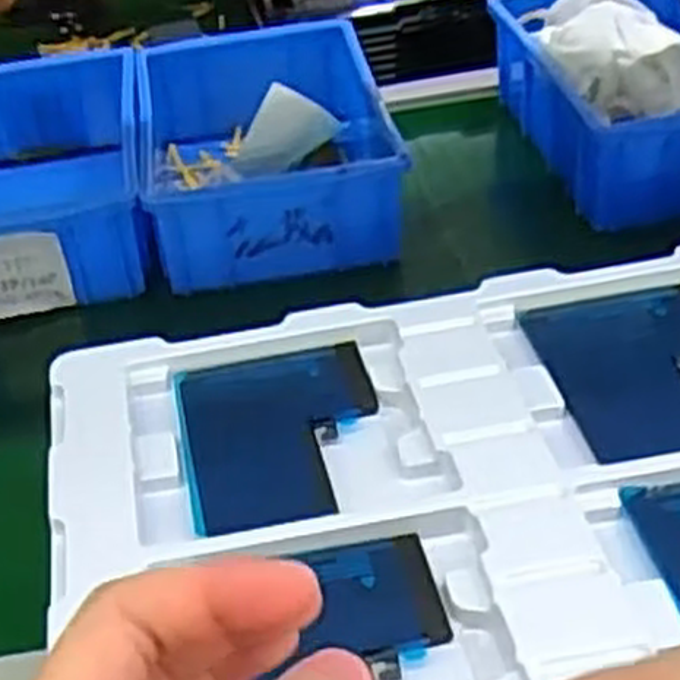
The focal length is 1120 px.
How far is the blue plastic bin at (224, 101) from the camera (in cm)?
65.0
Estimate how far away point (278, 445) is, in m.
0.386
